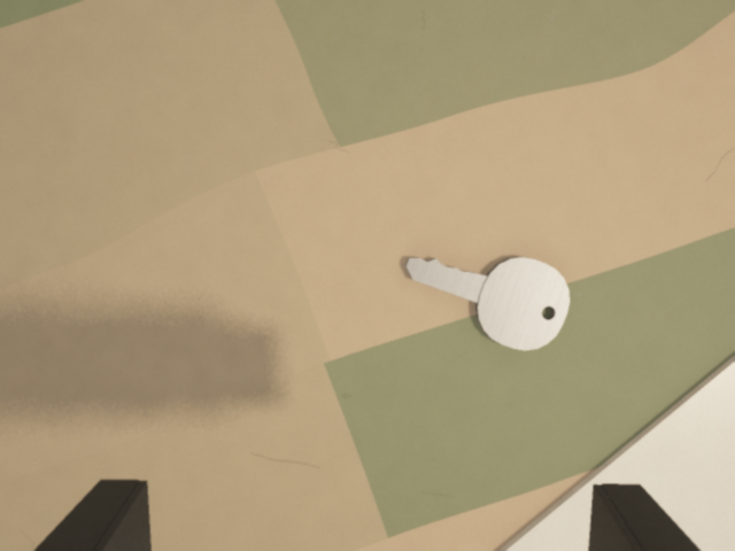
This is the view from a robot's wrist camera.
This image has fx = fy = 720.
camera to the key at (505, 297) distance pls
Measure in centimetres. Digits only. 19.9
What's the range from the camera to the spot at (295, 226) (centimetres)? Digits only. 19.4
Tell me how far into the scene the spot at (601, 32) sits, measured from the camera. Measure in centimetres. Digits only. 19.7
I'd like to know the distance between the spot at (632, 451) and the key at (505, 297). Measure in centimetres. Digits only. 6.0
What's the distance from my viewpoint to the spot at (632, 451) (centimetres)? Digits only. 20.8
